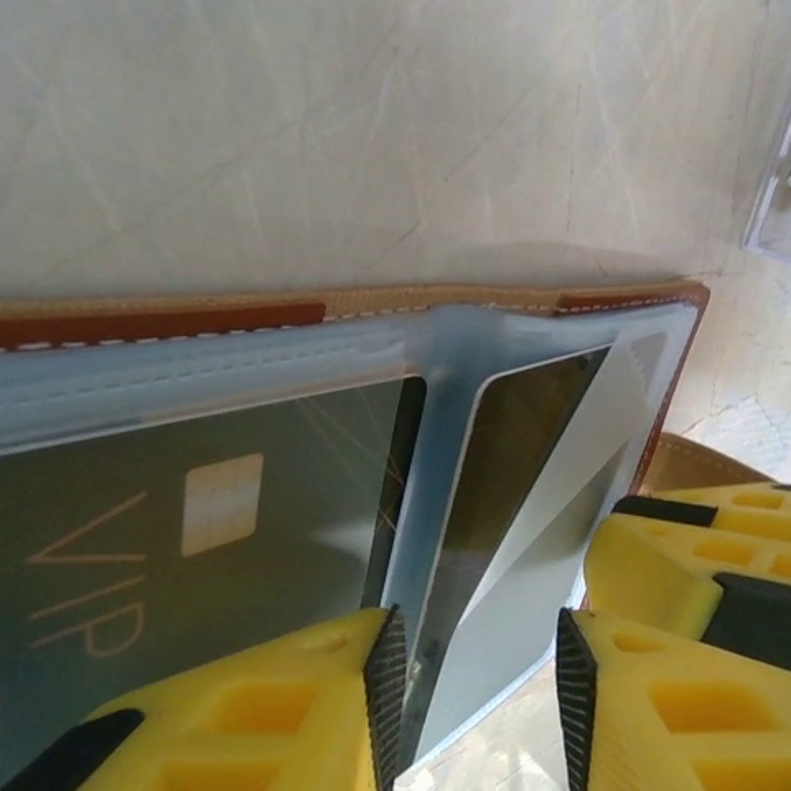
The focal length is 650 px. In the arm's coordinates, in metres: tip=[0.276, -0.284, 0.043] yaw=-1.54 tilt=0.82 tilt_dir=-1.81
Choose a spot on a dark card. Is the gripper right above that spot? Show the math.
Dark card: pixel (521, 470)
Where the gripper would land: (415, 584)
Offset right in the picture ≈ 0.023 m
Offset up in the picture ≈ 0.008 m
Picture right, in the arm's axes = (cos(yaw), sin(yaw)) = (cos(-1.54), sin(-1.54)) = (0.031, -1.000)
Picture up, in the arm's axes = (-sin(yaw), cos(yaw)) = (1.000, 0.031)
Move = offset right × picture right + offset up × picture up = 0.023 × (0.031, -1.000) + 0.008 × (1.000, 0.031) = (0.009, -0.023) m
Goal = tip + move = (0.276, -0.284) + (0.009, -0.023) = (0.285, -0.307) m
Distance to move = √(0.009² + (-0.023)²) = 0.025 m
Lined up (within 0.02 m)? 0.025 ≥ 0.02, so no
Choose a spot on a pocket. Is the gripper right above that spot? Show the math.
Pocket: pixel (432, 493)
Where the gripper would land: (415, 584)
Offset right in the picture ≈ 0.005 m
Offset up in the picture ≈ 0.014 m
Picture right, in the arm's axes = (cos(yaw), sin(yaw)) = (cos(-1.54), sin(-1.54)) = (0.031, -1.000)
Picture up, in the arm's axes = (-sin(yaw), cos(yaw)) = (1.000, 0.031)
Move = offset right × picture right + offset up × picture up = 0.005 × (0.031, -1.000) + 0.014 × (1.000, 0.031) = (0.014, -0.005) m
Goal = tip + move = (0.276, -0.284) + (0.014, -0.005) = (0.290, -0.289) m
Distance to move = √(0.014² + (-0.005)²) = 0.015 m
Lined up (within 0.02 m)? 0.015 < 0.02, so yes
